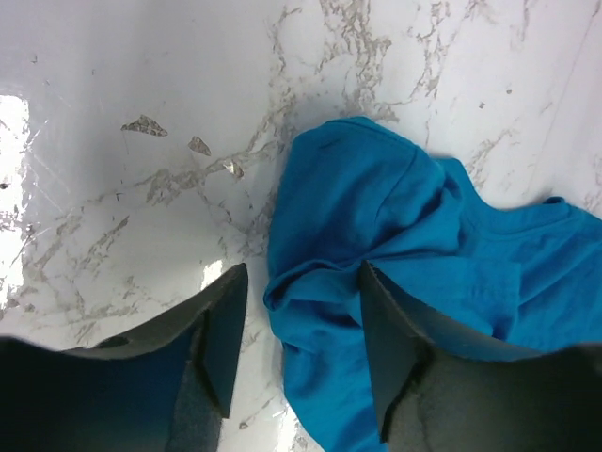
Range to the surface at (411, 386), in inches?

Its depth is about 2.9 in.

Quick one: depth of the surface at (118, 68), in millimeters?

Maybe 121 mm.

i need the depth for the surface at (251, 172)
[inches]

About 6.1 in from the camera.

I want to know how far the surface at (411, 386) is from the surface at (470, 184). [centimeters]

roughly 16.5 cm

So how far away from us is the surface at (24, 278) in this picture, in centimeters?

Roughly 12.8 cm.

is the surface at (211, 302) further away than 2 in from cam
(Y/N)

Y

